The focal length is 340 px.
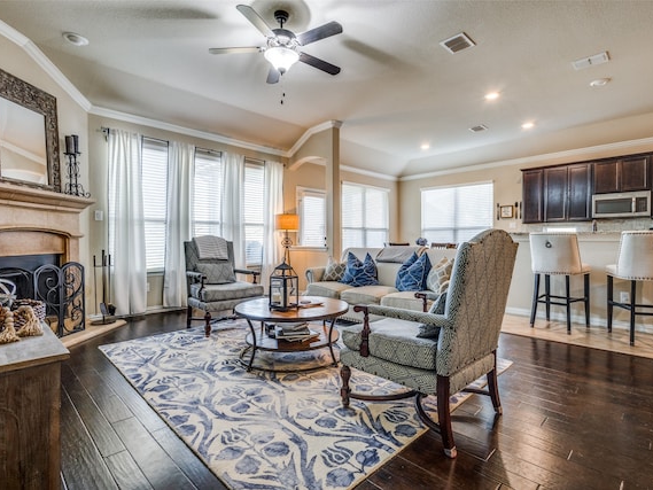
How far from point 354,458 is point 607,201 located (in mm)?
6053

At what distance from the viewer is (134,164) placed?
15.2 feet

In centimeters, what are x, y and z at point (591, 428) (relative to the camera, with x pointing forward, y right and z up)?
(187, 151, -104)

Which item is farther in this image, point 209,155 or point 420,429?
point 209,155

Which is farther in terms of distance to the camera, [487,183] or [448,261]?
[487,183]

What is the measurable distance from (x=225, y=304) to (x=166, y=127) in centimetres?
287

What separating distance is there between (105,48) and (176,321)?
3126 mm

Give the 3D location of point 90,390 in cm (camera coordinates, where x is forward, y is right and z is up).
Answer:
(243, -166, -103)

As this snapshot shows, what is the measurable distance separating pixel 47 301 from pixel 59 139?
1777 mm

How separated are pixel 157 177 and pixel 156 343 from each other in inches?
100

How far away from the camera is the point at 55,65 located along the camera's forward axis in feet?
12.2

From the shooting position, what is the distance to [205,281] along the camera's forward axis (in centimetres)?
421

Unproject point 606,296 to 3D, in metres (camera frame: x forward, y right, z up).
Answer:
(3.97, 3.40, -0.63)

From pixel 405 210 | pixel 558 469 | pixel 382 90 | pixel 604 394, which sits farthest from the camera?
pixel 405 210

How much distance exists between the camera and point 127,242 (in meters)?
4.57

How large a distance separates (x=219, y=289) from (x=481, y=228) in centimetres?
566

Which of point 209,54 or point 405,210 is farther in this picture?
point 405,210

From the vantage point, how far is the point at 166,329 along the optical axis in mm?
4015

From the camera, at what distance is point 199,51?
353 centimetres

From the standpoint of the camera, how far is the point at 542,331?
3.88m

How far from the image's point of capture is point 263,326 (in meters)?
3.18

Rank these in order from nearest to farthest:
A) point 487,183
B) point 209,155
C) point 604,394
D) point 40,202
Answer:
point 604,394 → point 40,202 → point 209,155 → point 487,183

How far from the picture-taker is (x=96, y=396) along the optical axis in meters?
2.35
